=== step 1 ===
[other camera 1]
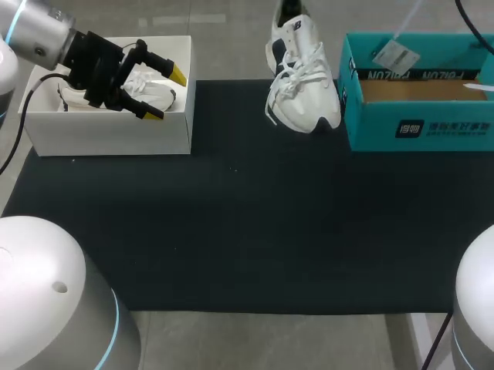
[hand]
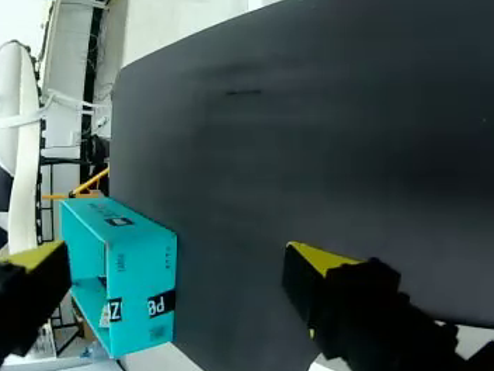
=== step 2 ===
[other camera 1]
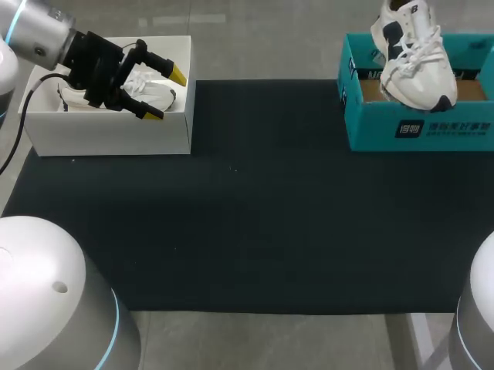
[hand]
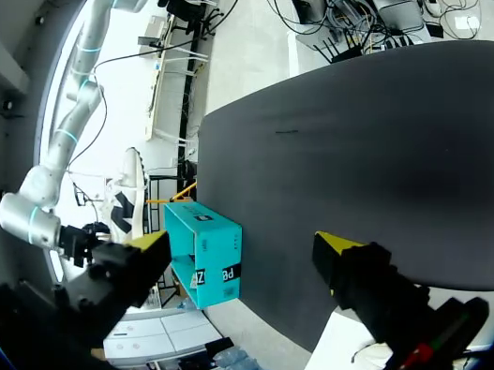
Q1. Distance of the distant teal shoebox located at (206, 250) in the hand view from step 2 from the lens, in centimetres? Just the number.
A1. 53.9

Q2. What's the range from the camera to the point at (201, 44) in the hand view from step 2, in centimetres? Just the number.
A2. 291.1

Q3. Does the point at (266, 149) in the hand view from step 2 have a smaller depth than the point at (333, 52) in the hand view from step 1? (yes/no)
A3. No

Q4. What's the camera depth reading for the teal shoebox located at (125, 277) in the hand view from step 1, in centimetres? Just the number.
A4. 51.6

